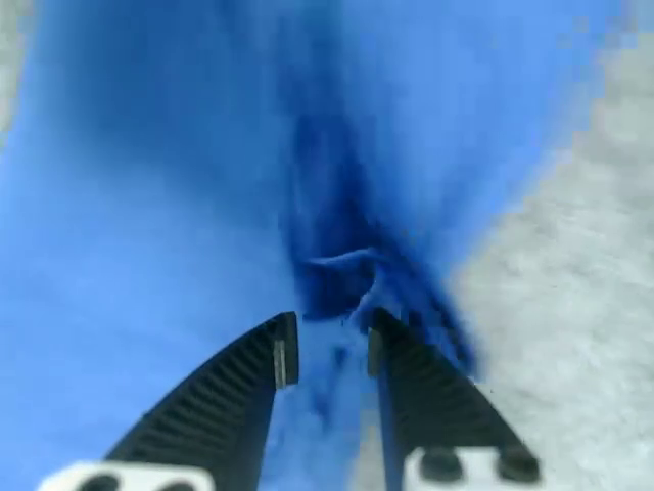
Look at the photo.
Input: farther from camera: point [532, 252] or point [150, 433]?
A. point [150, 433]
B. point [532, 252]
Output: B
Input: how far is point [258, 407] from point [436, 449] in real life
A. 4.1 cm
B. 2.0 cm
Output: A
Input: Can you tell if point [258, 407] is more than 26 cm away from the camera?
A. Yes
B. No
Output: B
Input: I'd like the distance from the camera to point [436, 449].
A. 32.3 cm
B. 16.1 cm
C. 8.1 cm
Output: C
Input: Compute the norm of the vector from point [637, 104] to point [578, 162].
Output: 1.7 cm
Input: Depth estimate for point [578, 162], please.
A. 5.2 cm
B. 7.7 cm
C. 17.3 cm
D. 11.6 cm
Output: D
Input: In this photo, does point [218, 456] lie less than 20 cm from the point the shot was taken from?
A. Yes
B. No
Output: A
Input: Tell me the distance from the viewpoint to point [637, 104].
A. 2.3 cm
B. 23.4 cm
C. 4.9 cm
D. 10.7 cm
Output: D
